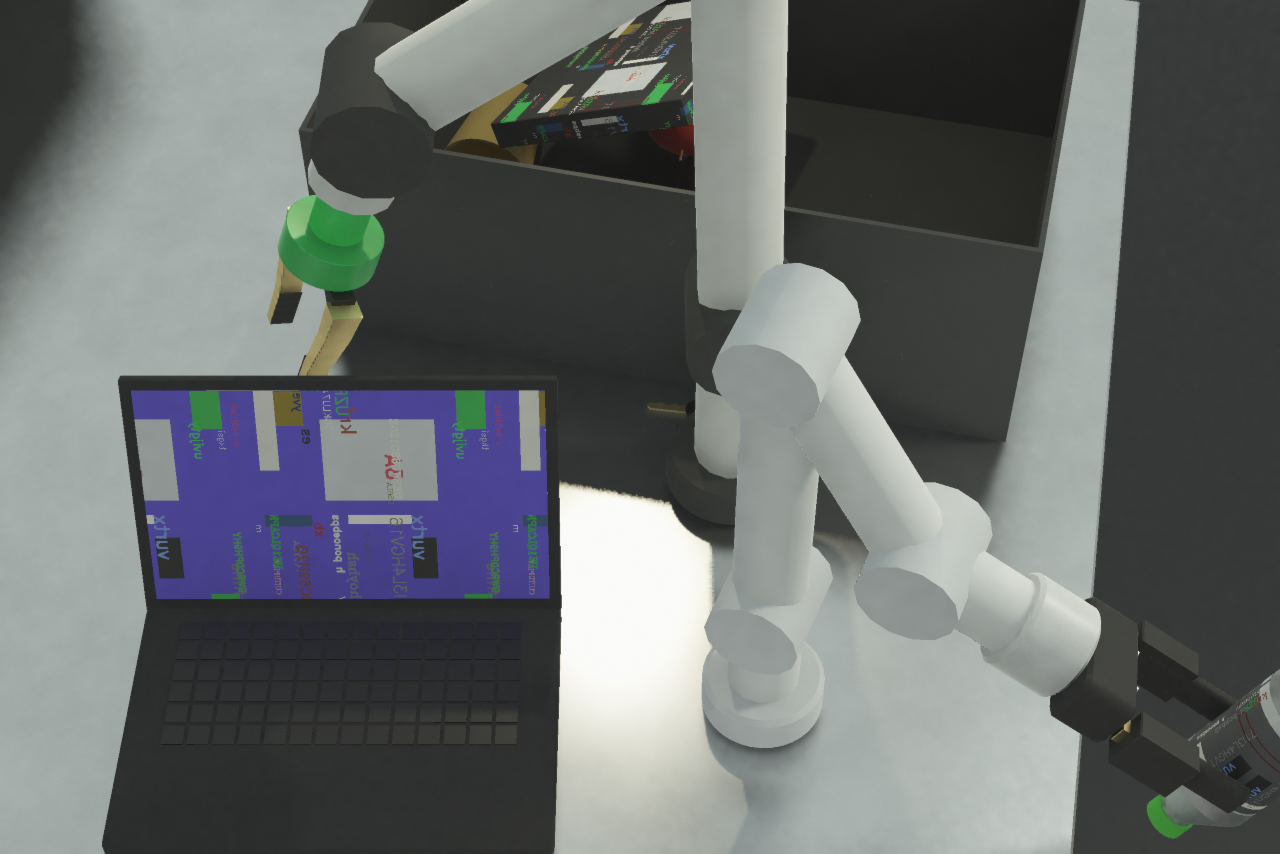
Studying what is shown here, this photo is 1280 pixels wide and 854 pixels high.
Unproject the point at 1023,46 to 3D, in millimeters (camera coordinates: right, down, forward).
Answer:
(356, -353, 1930)

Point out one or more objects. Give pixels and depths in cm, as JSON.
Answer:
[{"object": "bottle", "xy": [1236, 755], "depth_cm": 136.5}]

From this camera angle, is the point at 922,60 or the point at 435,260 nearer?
the point at 435,260

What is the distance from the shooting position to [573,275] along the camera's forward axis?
172.5 cm

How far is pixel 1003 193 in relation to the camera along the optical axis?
194.7 cm

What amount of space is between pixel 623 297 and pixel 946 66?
451mm

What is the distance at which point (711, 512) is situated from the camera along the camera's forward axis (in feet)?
5.502

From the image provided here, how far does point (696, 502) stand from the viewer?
1.678m

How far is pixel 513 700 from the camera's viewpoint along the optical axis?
1.561 metres

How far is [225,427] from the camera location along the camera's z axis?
1547mm

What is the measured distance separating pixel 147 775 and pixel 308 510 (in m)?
0.228

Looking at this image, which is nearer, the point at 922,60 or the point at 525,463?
the point at 525,463

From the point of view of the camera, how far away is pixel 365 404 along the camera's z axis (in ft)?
5.047

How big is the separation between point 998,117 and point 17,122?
0.950 m

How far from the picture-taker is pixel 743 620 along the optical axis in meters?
1.446

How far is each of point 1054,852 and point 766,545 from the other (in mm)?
324

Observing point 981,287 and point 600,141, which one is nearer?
point 981,287

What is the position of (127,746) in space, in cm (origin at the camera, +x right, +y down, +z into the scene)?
(-37.9, 23.6, 153.6)
